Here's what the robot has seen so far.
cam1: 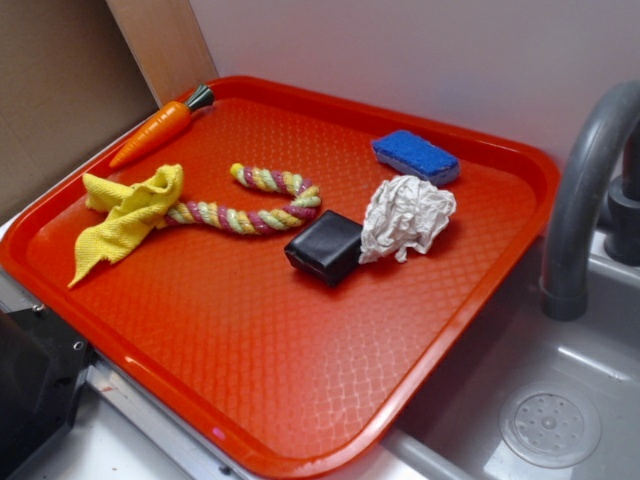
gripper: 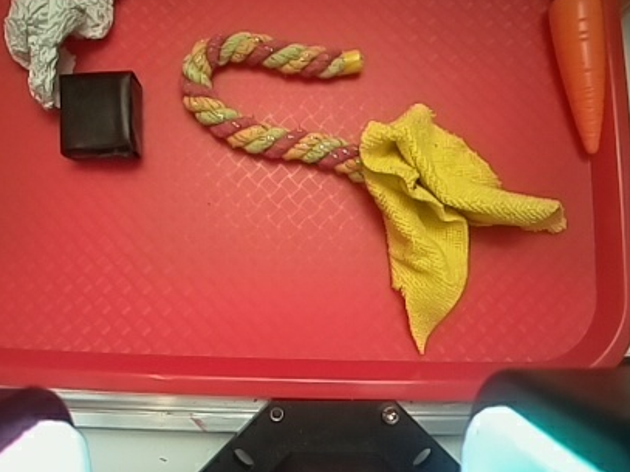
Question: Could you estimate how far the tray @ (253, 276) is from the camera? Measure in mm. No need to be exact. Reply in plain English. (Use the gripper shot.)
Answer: Around 312 mm.

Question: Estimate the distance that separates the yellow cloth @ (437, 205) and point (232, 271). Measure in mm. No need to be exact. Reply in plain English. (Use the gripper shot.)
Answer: That's roughly 126 mm.

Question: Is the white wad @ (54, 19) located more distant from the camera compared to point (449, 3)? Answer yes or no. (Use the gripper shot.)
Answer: no

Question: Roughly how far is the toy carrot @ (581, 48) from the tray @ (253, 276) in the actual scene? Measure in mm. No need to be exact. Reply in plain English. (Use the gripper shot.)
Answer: About 245 mm apart.

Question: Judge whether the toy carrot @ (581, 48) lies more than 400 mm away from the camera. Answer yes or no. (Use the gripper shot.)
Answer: no

